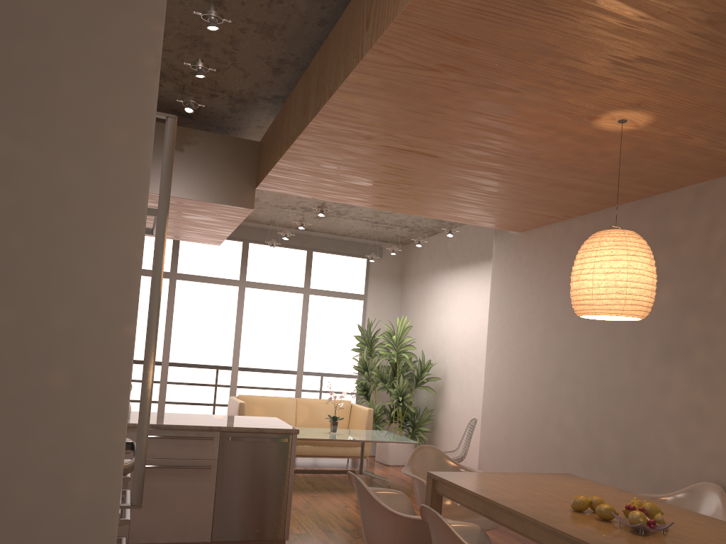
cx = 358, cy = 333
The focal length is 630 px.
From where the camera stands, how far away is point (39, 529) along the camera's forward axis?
870 millimetres

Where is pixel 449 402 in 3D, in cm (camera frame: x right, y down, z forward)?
(125, 96, 858)

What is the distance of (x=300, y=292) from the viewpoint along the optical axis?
988 centimetres

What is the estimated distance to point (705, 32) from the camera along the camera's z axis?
2.38 m

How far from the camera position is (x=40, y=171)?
875 mm

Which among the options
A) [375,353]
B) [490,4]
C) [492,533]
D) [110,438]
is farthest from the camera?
[375,353]

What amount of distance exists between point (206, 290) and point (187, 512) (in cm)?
552

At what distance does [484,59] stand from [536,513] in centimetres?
203

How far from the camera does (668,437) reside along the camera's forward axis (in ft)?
13.8

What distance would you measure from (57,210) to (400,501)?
3059mm

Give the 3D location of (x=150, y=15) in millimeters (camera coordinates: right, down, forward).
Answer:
(-308, -470, 927)

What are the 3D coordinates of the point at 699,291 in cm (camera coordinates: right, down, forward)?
(223, -27, 409)

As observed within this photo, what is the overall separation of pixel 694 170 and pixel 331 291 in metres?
6.64

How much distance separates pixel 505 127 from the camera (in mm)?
3461

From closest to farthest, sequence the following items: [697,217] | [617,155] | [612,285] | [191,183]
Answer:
1. [612,285]
2. [617,155]
3. [697,217]
4. [191,183]

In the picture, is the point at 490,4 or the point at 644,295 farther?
the point at 644,295

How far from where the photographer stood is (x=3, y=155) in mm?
860

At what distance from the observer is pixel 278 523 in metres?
4.53

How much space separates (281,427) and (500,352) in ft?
8.53

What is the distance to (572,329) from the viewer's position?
5.23m

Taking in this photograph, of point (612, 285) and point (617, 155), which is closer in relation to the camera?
point (612, 285)

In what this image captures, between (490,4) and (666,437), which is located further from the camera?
(666,437)

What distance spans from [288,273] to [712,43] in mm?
7776
